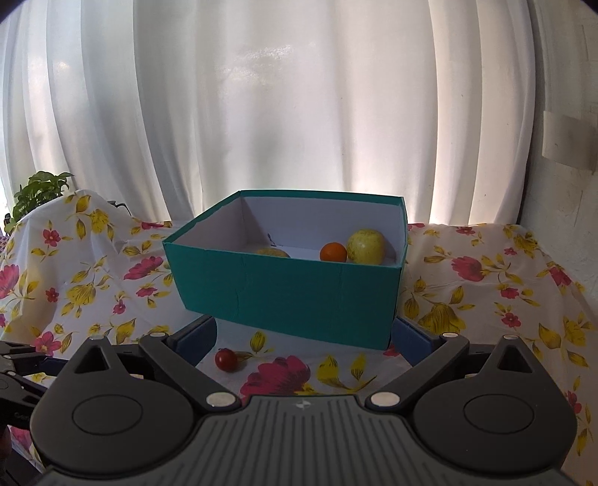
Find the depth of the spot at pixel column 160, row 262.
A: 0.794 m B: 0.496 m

B: 0.496 m

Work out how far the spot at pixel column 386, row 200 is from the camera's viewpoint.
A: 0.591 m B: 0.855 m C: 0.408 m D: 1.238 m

C: 0.408 m

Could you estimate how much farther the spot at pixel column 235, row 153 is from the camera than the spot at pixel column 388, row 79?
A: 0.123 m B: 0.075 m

A: 0.123 m

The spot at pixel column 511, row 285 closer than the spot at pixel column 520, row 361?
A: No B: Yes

A: No

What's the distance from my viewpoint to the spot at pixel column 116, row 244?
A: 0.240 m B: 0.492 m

B: 0.492 m

